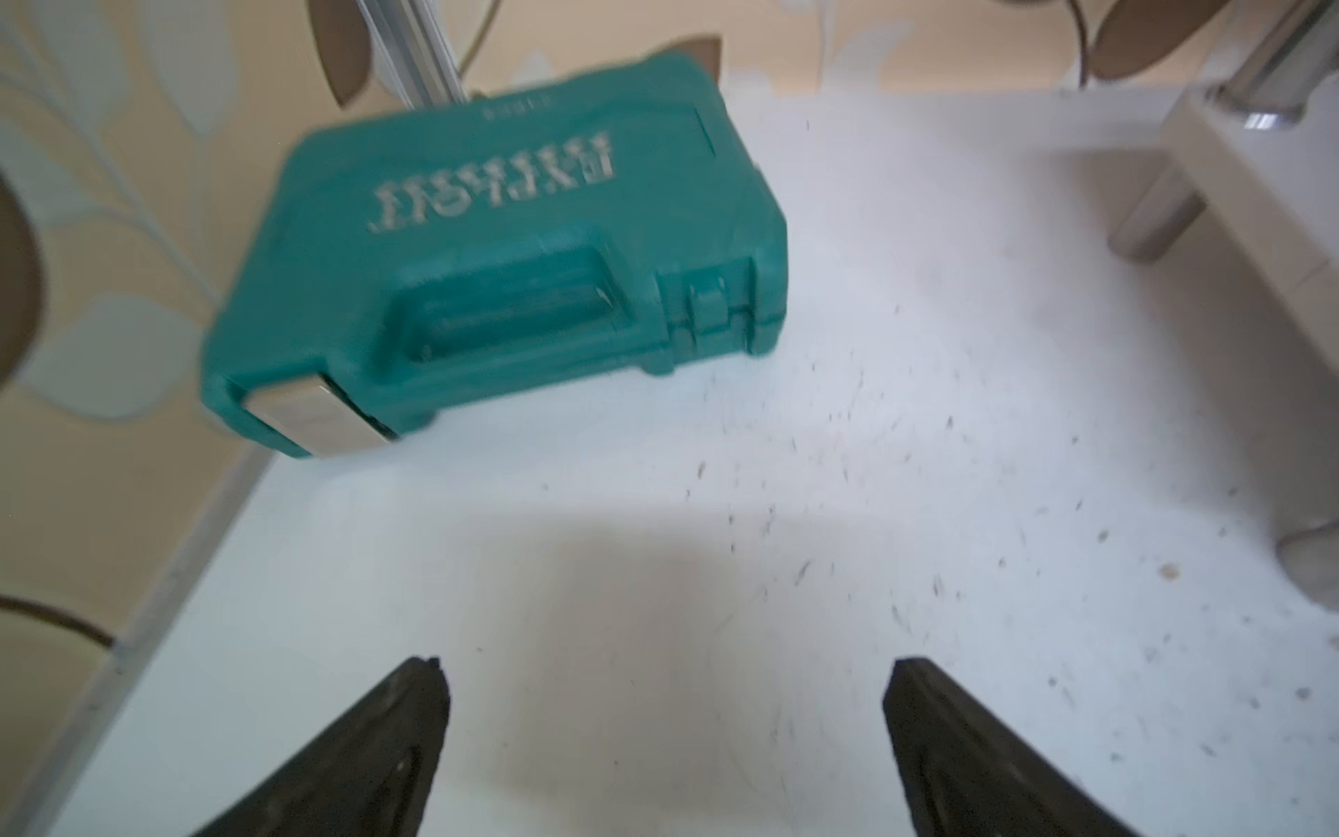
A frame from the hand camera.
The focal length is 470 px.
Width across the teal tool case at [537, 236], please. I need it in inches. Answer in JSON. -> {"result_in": 9.1}
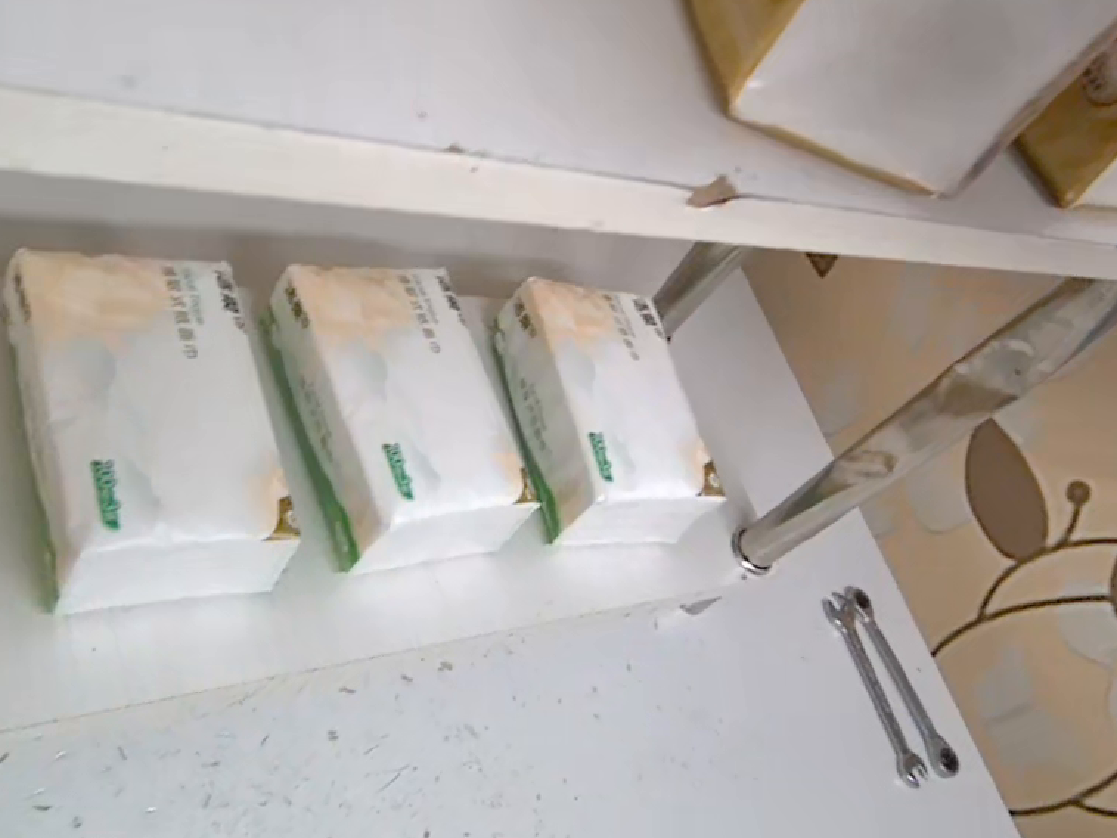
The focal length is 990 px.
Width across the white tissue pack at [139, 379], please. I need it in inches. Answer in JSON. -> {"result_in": 3.6}
